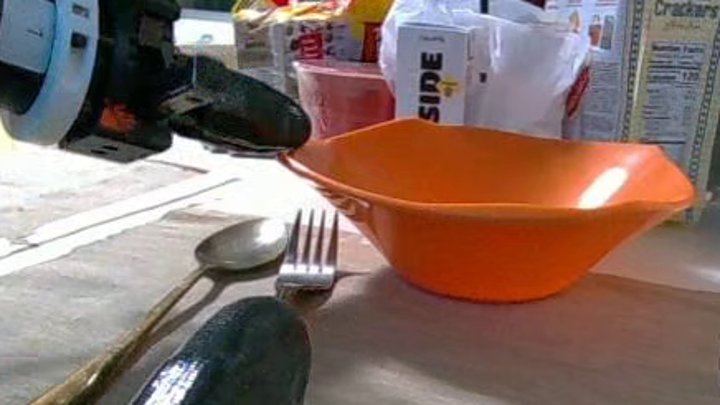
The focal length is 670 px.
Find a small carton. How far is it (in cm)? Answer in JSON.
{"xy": [433, 52], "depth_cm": 40.8}
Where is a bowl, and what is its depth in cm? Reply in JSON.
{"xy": [481, 214], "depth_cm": 23.2}
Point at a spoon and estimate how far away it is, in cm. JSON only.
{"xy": [250, 245], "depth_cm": 32.9}
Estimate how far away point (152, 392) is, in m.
0.070
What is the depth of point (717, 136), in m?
0.461
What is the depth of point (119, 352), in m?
0.226
